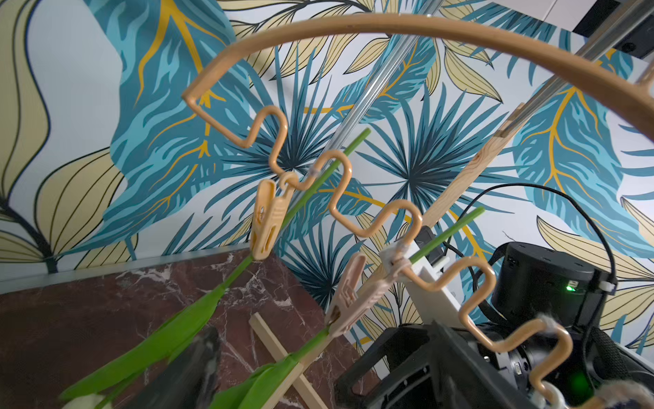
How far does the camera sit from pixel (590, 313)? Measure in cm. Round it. 19 cm.
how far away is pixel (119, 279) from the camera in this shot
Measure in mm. 402 mm.
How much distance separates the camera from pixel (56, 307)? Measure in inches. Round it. 13 in.
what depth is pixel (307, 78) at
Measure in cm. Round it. 52 cm.
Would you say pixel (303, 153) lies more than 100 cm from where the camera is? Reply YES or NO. NO.
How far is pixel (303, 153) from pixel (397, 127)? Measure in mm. 296 mm.
